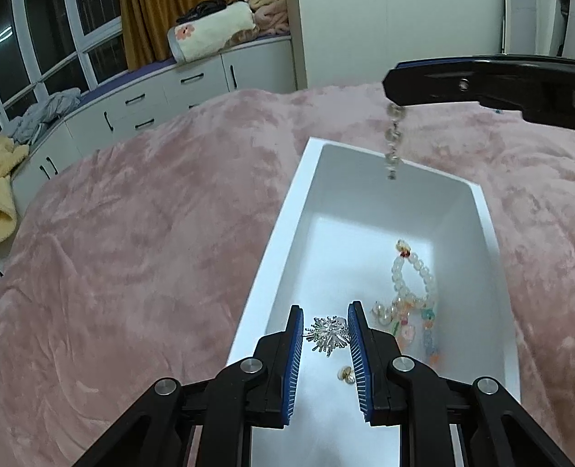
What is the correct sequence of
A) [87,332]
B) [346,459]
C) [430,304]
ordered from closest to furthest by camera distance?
1. [346,459]
2. [430,304]
3. [87,332]

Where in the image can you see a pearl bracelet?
(412, 277)

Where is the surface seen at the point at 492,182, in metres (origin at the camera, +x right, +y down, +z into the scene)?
(0.339, -0.089, 0.373)

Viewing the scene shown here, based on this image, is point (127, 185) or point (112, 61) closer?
point (127, 185)

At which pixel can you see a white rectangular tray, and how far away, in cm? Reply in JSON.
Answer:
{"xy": [289, 220], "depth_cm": 19.2}

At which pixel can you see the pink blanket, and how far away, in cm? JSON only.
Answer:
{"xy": [136, 247], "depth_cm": 38.0}

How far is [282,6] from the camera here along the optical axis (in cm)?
109.8

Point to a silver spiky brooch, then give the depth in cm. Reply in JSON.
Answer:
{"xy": [329, 334], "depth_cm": 12.0}

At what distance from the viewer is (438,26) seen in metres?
0.95

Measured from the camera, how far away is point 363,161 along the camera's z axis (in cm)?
26.1

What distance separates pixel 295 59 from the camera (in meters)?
1.23

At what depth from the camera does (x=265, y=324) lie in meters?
0.14

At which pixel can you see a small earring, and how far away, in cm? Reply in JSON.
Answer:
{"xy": [346, 375], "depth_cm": 21.7}

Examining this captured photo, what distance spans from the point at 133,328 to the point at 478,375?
0.36 m

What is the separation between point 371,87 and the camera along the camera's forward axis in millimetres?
663

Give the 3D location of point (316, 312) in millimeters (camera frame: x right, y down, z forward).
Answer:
(27, 74, 254)

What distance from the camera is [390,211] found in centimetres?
29.7

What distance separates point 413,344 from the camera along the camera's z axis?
231mm

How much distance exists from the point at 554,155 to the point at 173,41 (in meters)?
1.59

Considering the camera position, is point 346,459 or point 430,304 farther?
point 430,304

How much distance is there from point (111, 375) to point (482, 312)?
0.39 meters

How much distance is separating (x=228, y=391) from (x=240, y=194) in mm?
292
